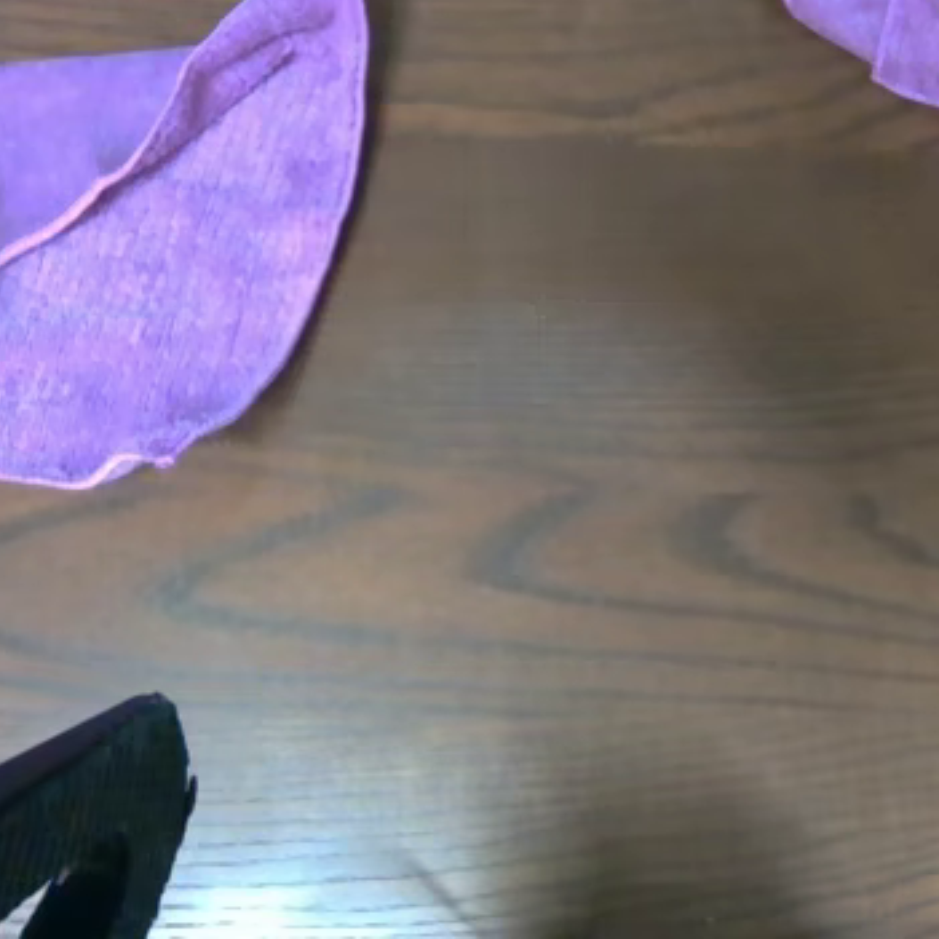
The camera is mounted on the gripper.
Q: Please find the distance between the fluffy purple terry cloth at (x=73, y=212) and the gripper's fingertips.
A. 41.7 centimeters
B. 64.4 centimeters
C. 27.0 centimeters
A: A
